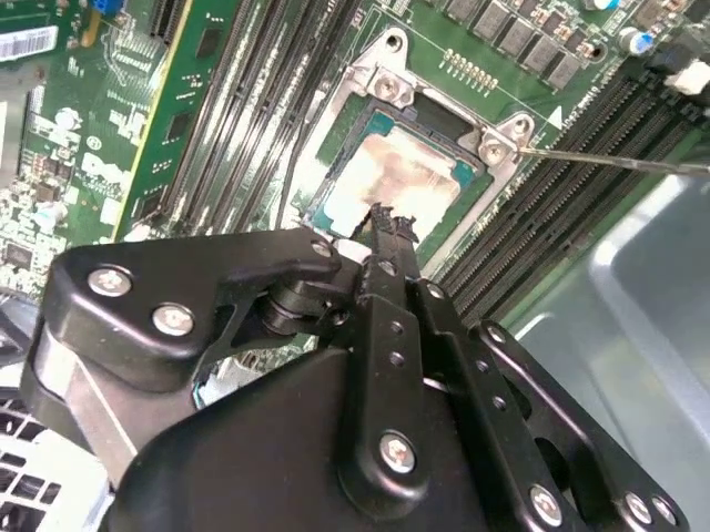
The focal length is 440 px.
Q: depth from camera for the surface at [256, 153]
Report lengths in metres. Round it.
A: approx. 0.17 metres
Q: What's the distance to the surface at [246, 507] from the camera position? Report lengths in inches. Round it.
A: approx. 2 inches
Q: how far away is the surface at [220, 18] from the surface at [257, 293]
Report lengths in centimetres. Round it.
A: approx. 9 centimetres
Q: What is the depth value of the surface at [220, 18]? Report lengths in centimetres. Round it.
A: approx. 13 centimetres
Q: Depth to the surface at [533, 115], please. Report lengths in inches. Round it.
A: approx. 6 inches
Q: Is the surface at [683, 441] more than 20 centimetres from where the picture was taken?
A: no
